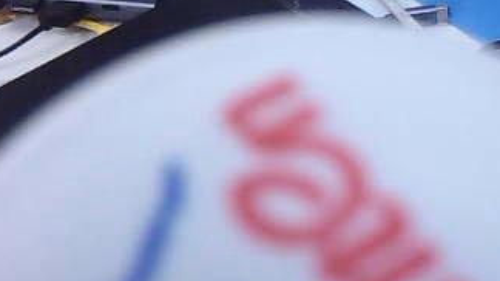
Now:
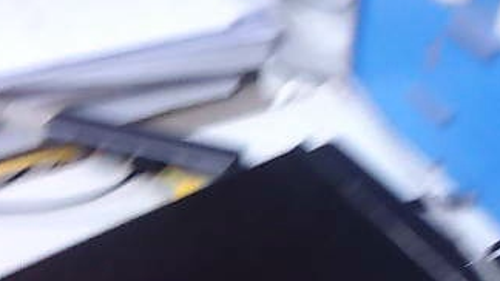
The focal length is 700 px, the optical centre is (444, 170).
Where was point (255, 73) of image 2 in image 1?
out of view
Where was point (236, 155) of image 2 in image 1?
out of view
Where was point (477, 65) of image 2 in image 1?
out of view
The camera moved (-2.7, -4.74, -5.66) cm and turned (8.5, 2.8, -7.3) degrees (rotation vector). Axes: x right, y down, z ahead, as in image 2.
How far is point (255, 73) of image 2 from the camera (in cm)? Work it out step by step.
Match in image 1: out of view, so can't triangulate
Depth by eye ≈ 60.0 cm
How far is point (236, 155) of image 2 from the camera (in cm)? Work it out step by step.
Match in image 1: out of view, so can't triangulate
Depth by eye ≈ 43.6 cm
